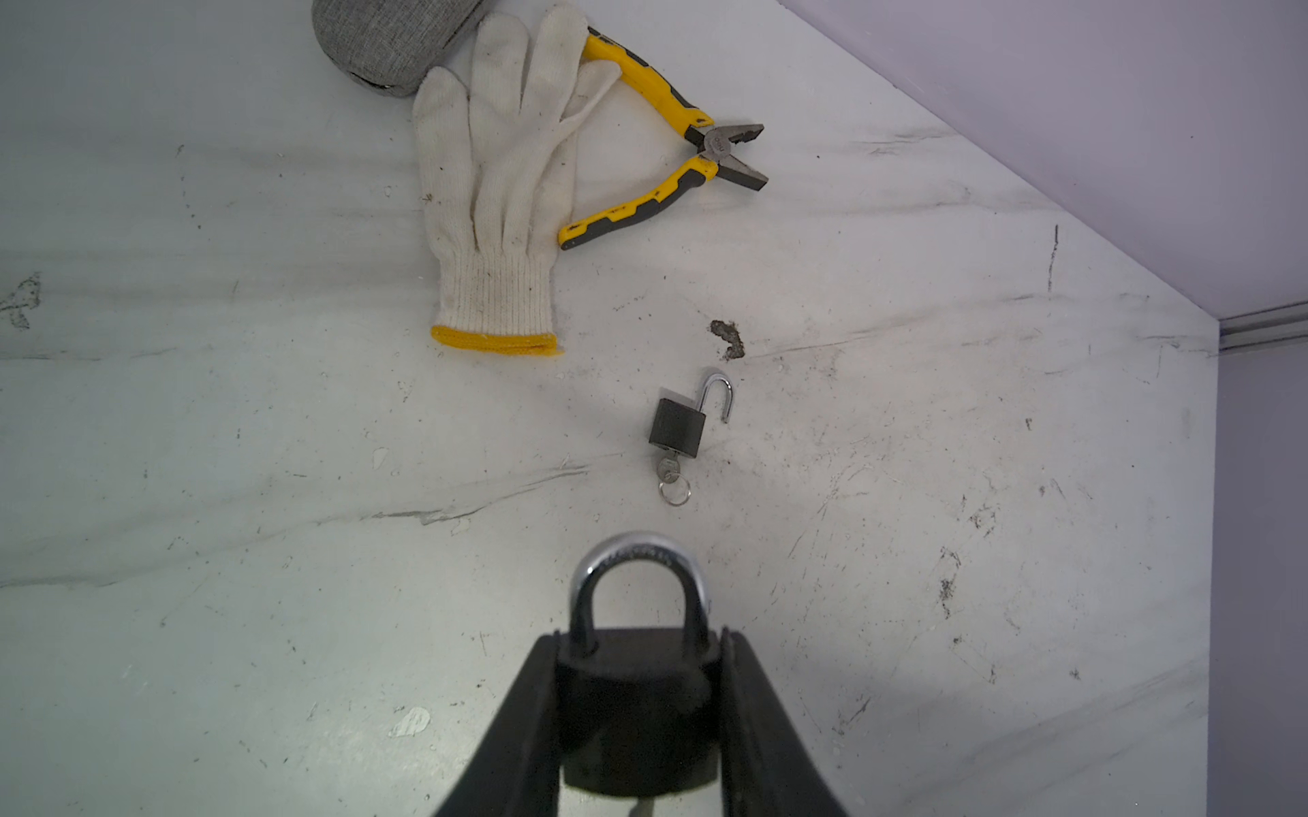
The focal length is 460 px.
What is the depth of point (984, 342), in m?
0.404
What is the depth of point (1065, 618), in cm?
39.4
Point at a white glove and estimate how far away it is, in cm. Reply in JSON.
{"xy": [497, 146], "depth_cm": 27.6}
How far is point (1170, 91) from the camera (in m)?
0.368
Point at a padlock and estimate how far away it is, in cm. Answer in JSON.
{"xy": [637, 676], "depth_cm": 7.9}
